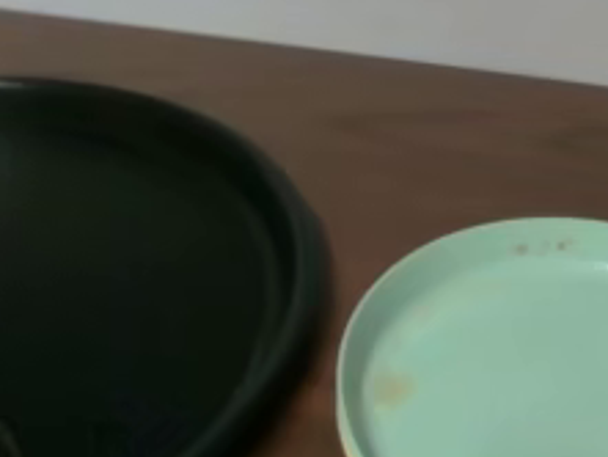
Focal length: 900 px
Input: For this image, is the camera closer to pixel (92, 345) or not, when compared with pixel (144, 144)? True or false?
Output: true
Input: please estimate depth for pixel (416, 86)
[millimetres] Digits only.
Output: 564
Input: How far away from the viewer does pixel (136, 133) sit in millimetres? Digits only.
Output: 488
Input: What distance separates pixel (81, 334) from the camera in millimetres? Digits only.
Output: 361
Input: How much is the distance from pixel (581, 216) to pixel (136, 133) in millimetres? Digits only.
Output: 236
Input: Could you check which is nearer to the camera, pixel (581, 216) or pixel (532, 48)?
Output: pixel (581, 216)
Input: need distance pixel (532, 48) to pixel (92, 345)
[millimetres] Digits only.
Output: 364
